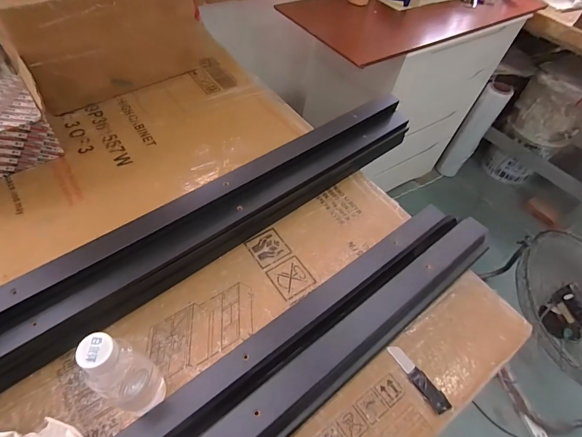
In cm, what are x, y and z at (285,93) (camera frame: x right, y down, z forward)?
(-2.4, -49.5, 136.2)

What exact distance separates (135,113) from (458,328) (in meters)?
0.755

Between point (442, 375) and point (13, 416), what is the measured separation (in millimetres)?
561

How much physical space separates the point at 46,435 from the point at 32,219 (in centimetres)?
35.1

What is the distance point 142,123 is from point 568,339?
134.6 cm

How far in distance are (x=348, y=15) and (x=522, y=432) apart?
4.736 ft

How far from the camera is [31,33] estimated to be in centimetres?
56.2

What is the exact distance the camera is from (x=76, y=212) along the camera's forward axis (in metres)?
0.578

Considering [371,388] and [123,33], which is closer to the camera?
[371,388]

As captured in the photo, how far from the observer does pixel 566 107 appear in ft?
4.837

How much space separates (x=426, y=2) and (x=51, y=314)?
133.9cm

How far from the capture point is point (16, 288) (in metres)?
0.400

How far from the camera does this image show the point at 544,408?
123.3cm

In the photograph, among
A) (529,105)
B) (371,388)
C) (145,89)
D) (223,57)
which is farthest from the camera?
(529,105)

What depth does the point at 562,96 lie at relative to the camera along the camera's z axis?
145.3 centimetres

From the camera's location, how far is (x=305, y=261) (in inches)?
23.06

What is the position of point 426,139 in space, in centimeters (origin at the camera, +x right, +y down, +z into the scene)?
(59.4, -34.5, 154.6)

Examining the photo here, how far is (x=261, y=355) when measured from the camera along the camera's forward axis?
17.92 inches

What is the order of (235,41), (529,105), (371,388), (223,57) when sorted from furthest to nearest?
1. (529,105)
2. (235,41)
3. (223,57)
4. (371,388)

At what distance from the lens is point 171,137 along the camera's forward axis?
71.7 centimetres

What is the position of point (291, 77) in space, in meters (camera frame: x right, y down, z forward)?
(-0.001, -0.539, 1.316)

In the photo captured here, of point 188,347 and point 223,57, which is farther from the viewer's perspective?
point 223,57
